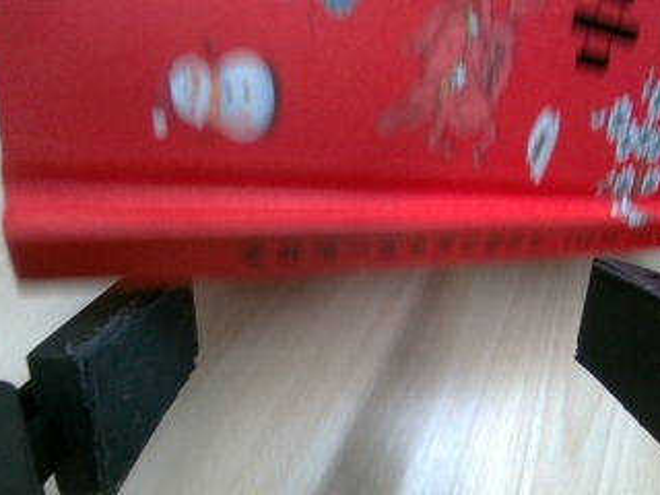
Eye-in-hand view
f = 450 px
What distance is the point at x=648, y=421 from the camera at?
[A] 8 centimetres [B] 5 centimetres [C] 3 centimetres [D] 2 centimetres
[A]
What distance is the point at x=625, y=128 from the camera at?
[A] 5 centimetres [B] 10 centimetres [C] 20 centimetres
[B]
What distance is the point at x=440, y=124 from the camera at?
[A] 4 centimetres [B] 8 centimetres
[B]
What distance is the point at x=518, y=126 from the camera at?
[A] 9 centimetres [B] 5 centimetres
[A]
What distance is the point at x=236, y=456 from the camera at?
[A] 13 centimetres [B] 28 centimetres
[A]
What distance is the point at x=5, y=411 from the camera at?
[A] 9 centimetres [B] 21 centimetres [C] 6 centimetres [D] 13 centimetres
[C]
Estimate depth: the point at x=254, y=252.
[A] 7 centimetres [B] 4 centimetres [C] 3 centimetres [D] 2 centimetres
[A]
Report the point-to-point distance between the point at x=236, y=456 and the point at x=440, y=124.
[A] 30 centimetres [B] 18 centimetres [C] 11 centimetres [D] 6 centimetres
[C]
